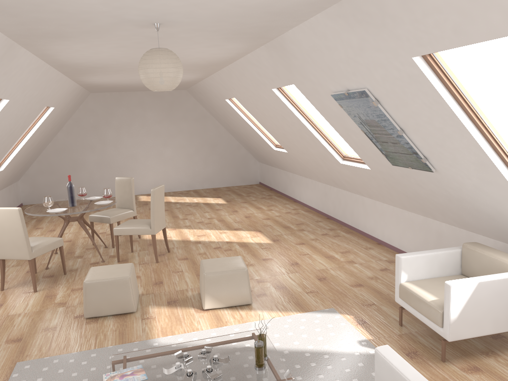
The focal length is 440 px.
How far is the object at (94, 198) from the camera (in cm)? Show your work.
Endpoints: (84, 198), (102, 197)
True span: about 26.4 cm
Span in pixels = sqrt((102 - 84)^2 + (198 - 197)^2) = 18 px
Depth = focal length * true span / span in pixels = 440 * 26.4 / 18 = 645.3 cm
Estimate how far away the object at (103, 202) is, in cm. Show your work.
Endpoints: (94, 203), (113, 201)
True span: about 26.4 cm
Span in pixels = sqrt((113 - 94)^2 + (203 - 201)^2) = 19 px
Depth = focal length * true span / span in pixels = 440 * 26.4 / 19 = 611.4 cm
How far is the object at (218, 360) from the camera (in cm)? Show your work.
Endpoints: (209, 359), (230, 359)
True span: about 15.0 cm
Span in pixels = 230 - 209 = 21 px
Depth = focal length * true span / span in pixels = 440 * 15.0 / 21 = 314.3 cm
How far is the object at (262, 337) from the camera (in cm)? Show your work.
Endpoints: (272, 317), (265, 359)
True span: about 30.0 cm
Span in pixels = sqrt((272 - 265)^2 + (359 - 317)^2) = 43 px
Depth = focal length * true span / span in pixels = 440 * 30.0 / 43 = 307.0 cm
